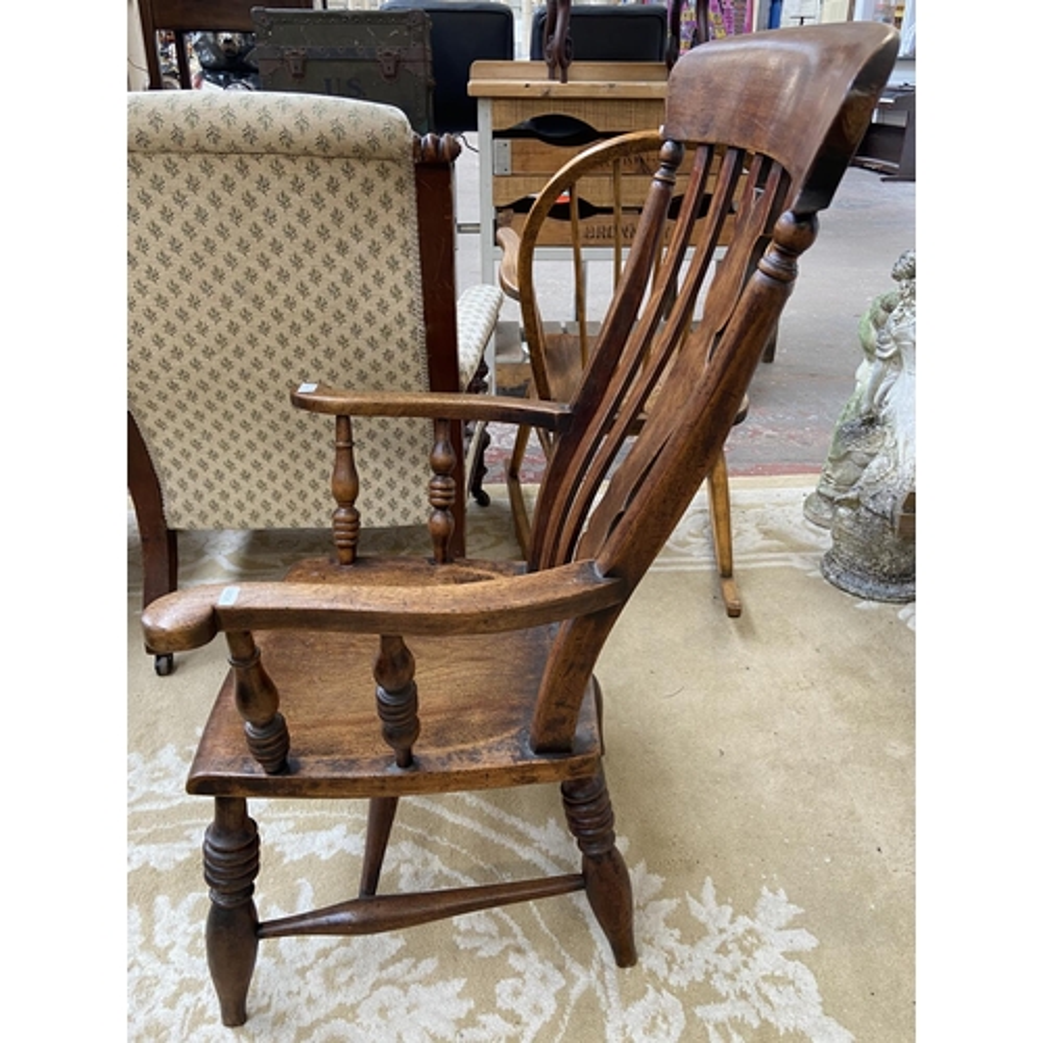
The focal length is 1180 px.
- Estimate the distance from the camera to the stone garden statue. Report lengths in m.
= 2.29
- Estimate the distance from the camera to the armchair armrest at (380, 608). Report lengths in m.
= 1.13
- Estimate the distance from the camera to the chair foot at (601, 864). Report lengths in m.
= 1.45
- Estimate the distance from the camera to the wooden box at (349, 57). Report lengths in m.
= 3.04
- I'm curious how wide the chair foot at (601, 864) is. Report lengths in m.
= 0.05
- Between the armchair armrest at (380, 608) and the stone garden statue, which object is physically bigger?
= stone garden statue
